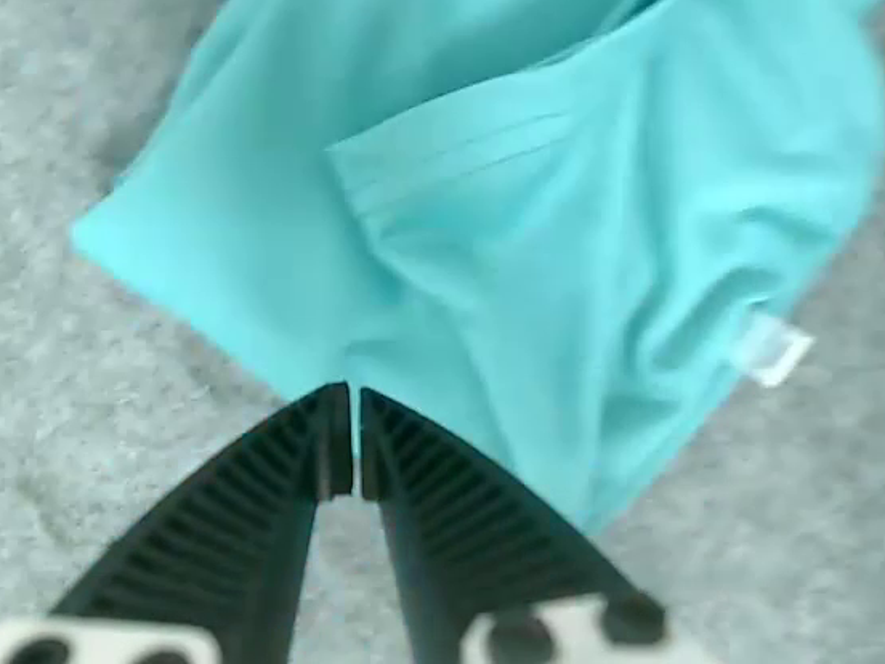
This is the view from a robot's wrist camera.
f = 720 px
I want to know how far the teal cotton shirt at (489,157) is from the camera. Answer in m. The camera is 0.184 meters from the teal cotton shirt at (489,157).
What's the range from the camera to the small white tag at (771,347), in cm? It's about 19.5 centimeters away.
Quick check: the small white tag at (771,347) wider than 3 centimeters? No.
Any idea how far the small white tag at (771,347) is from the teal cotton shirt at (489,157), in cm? 9.2 centimeters
